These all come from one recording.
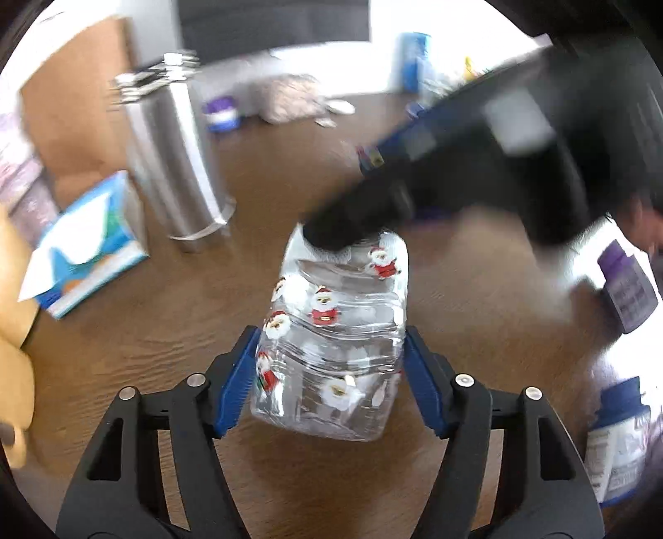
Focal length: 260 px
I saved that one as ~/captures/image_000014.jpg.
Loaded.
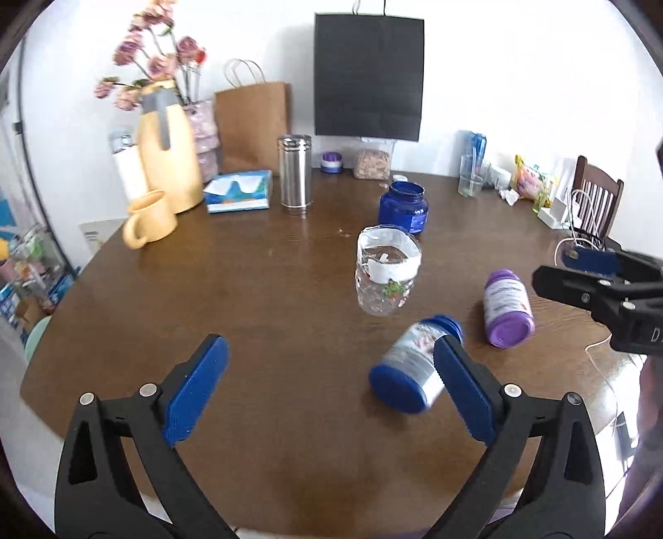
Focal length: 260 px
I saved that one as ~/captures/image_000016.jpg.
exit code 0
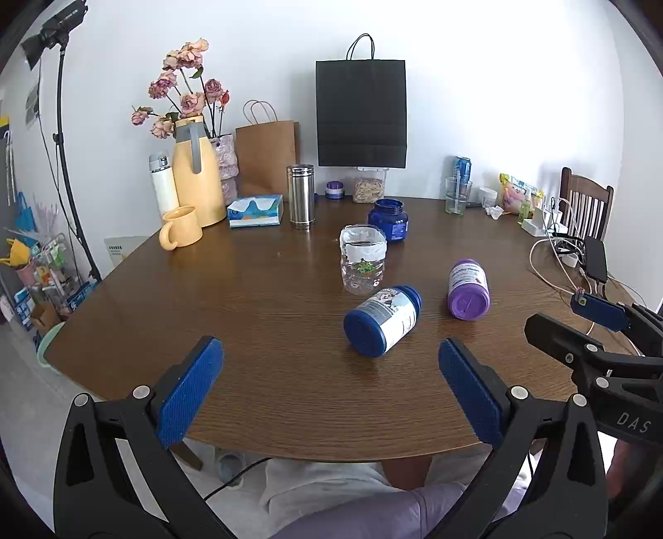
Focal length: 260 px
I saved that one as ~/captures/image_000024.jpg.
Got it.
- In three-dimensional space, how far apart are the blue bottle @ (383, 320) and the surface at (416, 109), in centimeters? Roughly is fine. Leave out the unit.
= 73
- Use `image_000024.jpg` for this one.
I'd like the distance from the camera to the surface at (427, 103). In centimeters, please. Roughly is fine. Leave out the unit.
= 66
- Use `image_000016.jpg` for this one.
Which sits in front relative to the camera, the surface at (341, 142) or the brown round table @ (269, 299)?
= brown round table @ (269, 299)
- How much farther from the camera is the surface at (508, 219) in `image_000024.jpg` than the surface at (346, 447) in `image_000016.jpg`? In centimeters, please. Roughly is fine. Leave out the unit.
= 50
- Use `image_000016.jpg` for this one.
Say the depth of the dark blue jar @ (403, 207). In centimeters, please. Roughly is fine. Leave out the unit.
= 40
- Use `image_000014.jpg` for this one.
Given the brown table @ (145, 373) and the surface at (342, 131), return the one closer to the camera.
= brown table @ (145, 373)
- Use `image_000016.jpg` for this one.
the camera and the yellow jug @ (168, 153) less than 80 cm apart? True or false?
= True.
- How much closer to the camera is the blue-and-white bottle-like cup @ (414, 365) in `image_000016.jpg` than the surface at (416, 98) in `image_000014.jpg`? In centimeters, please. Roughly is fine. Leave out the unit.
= 27
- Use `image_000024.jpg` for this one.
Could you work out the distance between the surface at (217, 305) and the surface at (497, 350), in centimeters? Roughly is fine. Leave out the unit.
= 42
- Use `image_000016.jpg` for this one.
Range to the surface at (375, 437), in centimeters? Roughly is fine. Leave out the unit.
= 19
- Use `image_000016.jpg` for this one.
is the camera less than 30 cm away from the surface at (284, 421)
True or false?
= True.
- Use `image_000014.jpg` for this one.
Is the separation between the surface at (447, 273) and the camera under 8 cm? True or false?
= False.
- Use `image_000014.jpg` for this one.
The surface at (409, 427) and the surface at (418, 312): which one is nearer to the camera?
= surface at (409, 427)
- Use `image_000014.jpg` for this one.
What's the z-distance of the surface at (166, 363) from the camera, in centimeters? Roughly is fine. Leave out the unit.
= 13
